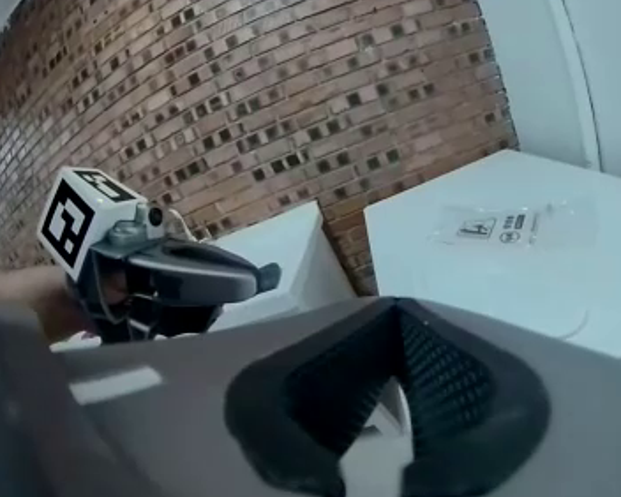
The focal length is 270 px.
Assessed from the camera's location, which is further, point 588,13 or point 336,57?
point 336,57

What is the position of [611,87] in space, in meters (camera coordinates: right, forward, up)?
(0.651, 0.266, 0.322)

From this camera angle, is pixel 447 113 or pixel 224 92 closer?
pixel 447 113

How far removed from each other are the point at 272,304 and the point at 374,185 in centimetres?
58.9

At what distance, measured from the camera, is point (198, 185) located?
1088 millimetres

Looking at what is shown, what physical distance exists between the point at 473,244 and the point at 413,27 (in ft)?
2.562

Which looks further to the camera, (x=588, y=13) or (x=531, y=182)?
(x=531, y=182)

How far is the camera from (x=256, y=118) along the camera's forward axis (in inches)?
36.31

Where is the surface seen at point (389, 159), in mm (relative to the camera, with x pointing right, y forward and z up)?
(277, 909, 320)

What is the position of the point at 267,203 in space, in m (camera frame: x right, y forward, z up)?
(-0.170, 1.072, 0.169)

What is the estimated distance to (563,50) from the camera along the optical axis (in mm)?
326

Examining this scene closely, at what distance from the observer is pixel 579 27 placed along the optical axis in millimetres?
255

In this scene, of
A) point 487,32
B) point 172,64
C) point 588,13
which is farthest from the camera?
point 172,64

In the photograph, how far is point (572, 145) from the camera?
484mm

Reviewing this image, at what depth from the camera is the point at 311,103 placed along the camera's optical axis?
0.861 meters

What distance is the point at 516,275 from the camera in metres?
0.356

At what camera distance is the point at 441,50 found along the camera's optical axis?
679mm

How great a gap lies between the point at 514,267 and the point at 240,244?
2.843ft

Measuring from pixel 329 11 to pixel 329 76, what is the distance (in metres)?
0.237

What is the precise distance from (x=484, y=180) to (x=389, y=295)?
49.3 centimetres

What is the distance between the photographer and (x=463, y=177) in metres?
0.763

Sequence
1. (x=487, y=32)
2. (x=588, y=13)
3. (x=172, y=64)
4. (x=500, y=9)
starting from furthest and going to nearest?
1. (x=172, y=64)
2. (x=487, y=32)
3. (x=500, y=9)
4. (x=588, y=13)

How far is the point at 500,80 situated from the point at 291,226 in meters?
0.957
